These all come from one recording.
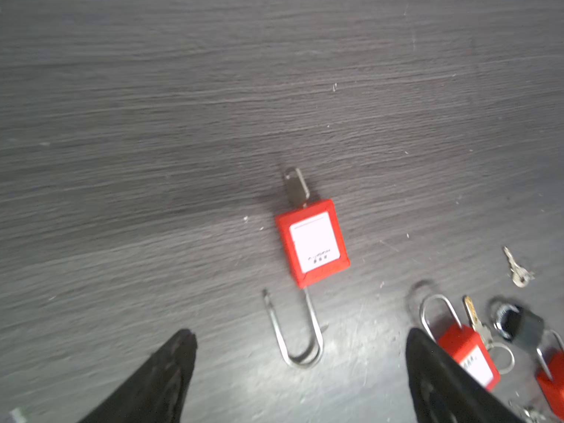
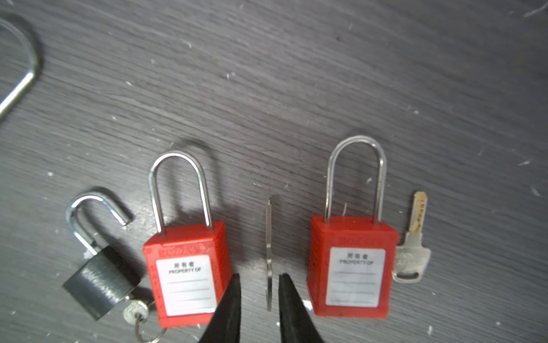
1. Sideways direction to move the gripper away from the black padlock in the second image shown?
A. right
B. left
A
